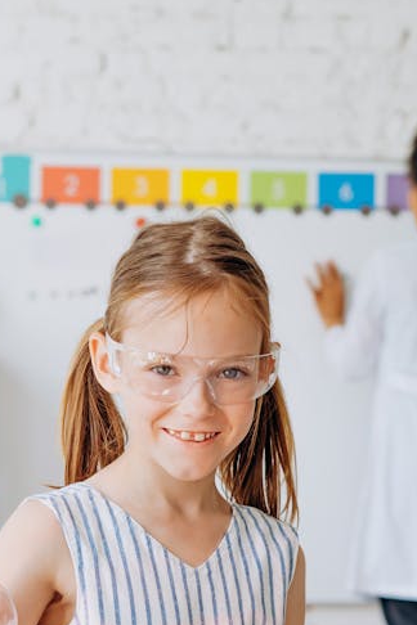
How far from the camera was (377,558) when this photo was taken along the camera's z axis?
170 inches

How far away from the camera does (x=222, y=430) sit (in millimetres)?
1373

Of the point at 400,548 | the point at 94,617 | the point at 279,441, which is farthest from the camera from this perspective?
the point at 400,548

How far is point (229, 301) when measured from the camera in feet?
4.60

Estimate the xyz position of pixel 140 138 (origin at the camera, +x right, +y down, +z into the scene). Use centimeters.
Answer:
(-20, -52, 489)

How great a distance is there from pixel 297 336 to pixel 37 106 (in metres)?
1.04

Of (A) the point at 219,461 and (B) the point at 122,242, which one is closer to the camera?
(A) the point at 219,461

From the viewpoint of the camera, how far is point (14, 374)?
4.81m

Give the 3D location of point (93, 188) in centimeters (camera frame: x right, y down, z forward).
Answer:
(-34, -37, 484)

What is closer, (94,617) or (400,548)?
(94,617)

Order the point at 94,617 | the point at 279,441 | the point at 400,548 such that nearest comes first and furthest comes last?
the point at 94,617 → the point at 279,441 → the point at 400,548

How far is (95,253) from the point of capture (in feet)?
15.9

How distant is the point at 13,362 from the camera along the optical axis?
15.8 feet

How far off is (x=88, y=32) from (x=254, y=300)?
141 inches

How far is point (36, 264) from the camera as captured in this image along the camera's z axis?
4824 millimetres

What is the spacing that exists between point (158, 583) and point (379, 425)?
3.11 m

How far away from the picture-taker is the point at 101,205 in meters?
4.84

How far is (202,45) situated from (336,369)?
113 centimetres

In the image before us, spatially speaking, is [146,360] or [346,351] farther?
[346,351]

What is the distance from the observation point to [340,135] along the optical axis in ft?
16.2

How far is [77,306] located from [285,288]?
628mm

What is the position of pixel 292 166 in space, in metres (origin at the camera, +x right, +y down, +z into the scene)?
(0.25, -0.44, 4.91)

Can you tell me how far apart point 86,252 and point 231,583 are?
11.4 feet
